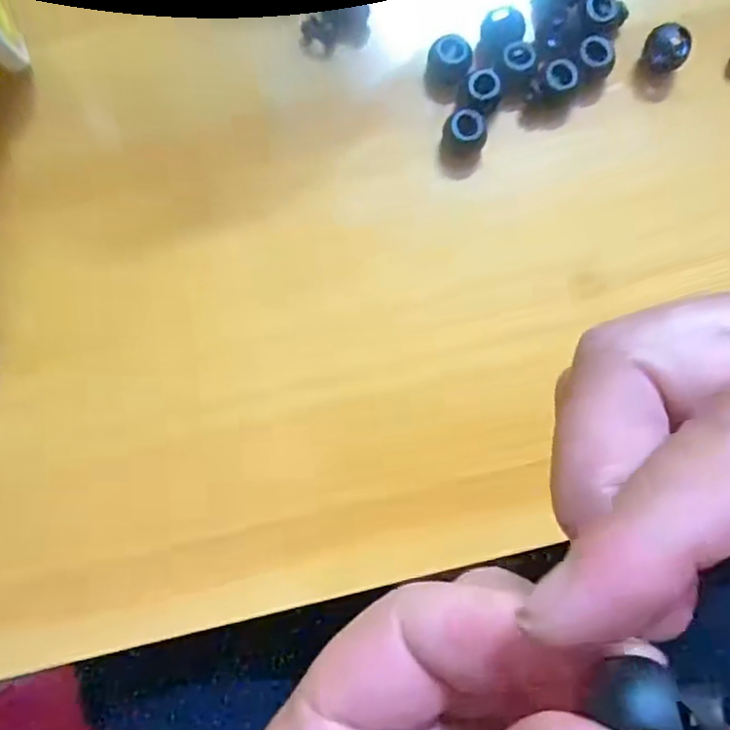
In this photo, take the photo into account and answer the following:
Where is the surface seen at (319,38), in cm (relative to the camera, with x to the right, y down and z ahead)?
(-1.7, -12.1, 25.1)

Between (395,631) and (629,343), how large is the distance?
67 mm

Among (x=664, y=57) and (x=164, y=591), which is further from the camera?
(x=164, y=591)

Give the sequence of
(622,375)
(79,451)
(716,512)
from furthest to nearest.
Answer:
(79,451), (622,375), (716,512)

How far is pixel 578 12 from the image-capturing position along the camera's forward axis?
0.791ft

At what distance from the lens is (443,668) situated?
121mm

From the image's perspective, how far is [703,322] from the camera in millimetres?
117

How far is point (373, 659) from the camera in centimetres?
12.5

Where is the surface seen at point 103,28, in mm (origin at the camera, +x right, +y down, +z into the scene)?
(-99, -127, 256)

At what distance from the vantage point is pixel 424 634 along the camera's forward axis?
0.403ft

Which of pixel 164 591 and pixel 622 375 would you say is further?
pixel 164 591

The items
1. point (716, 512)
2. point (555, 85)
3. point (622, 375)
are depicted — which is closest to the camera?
point (716, 512)

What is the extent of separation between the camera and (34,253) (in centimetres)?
25.0

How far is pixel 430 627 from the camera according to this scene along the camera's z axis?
0.123m

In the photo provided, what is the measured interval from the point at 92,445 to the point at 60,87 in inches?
5.34

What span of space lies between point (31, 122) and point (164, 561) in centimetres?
17.8

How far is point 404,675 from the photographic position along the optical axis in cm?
12.3

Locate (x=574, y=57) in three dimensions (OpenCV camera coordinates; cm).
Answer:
(7.4, -10.9, 23.9)

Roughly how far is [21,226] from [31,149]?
2.9 cm

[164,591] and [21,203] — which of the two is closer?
[21,203]

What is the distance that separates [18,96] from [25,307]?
7.6 cm

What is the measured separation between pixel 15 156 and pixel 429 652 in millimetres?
225

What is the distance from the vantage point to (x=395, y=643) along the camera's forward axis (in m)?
0.124
